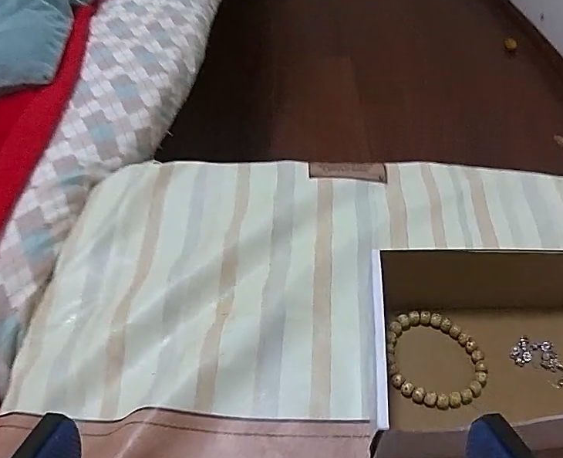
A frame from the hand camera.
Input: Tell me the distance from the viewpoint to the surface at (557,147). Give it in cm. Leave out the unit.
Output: 116.3
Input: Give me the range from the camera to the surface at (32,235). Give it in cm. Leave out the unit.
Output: 40.3
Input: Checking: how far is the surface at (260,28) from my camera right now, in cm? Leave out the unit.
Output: 173.7
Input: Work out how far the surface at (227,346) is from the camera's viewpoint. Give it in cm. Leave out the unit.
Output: 33.4
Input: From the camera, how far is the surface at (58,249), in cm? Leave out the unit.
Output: 41.9
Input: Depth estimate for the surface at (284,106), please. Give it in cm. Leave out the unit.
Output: 134.1
